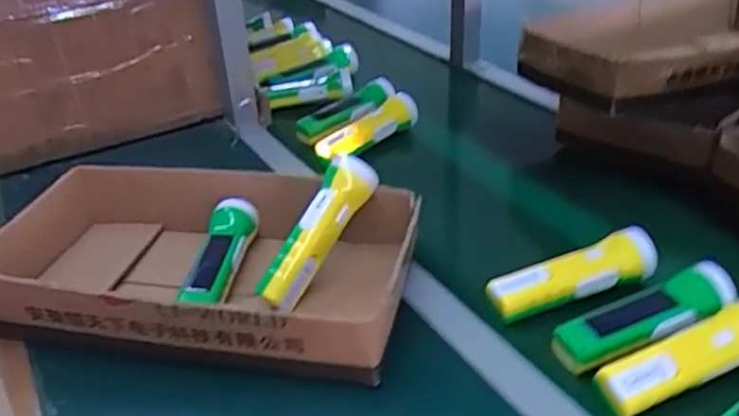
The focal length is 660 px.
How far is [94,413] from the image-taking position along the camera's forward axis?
22.88 inches

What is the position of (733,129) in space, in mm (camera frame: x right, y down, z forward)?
(442, -96, 806)

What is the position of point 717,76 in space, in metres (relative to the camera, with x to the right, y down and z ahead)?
(0.435, -0.165, 0.831)

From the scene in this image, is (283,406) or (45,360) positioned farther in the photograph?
(45,360)

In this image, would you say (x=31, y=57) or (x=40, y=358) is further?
(x=31, y=57)

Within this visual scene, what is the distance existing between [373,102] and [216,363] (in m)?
0.56

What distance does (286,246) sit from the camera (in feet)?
2.11

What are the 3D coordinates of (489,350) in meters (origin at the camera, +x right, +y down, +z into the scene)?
(0.119, 0.141, 0.648)

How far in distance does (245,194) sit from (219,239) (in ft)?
0.25

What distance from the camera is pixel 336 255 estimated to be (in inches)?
27.97

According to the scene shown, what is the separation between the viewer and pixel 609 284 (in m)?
0.66

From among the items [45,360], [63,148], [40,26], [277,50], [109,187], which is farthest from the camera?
[277,50]

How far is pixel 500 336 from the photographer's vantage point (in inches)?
25.74

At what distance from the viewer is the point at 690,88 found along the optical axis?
0.84 m

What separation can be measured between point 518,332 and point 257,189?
321 mm

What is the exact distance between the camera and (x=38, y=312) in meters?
0.61

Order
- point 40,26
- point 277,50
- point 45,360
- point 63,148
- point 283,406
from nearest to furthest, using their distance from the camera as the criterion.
point 283,406 < point 45,360 < point 40,26 < point 63,148 < point 277,50

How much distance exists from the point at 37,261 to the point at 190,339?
1.060 feet

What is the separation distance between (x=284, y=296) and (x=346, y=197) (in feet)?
0.39

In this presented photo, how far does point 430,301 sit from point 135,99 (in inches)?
22.88

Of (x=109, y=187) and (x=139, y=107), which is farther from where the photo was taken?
(x=139, y=107)

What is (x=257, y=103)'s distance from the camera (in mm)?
1032

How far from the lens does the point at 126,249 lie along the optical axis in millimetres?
786
